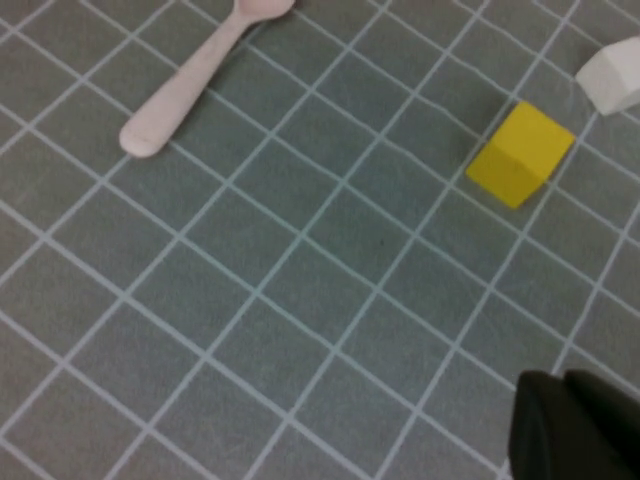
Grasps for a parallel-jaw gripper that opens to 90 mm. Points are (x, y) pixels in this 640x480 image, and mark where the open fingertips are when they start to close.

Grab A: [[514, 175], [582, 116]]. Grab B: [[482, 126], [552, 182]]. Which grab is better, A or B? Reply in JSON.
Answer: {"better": "B", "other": "finger_hits_object"}

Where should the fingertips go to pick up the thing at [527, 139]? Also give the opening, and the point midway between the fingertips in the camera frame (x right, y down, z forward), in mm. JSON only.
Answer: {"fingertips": [[468, 133], [551, 194]], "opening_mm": 59, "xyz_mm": [111, -52, 352]}

